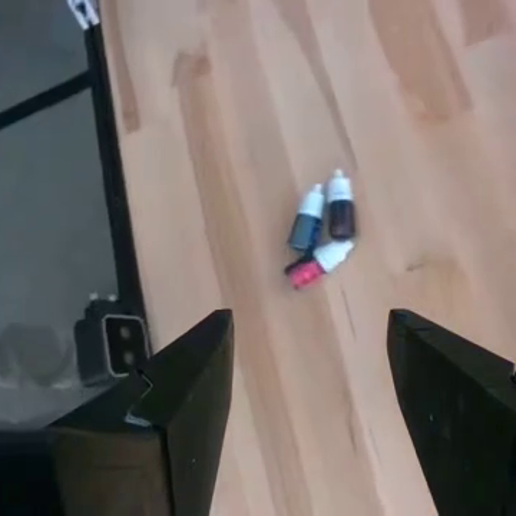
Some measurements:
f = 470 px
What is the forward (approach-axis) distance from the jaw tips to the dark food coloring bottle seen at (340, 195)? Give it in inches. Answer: 8.5
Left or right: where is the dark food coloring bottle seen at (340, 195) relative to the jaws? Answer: right
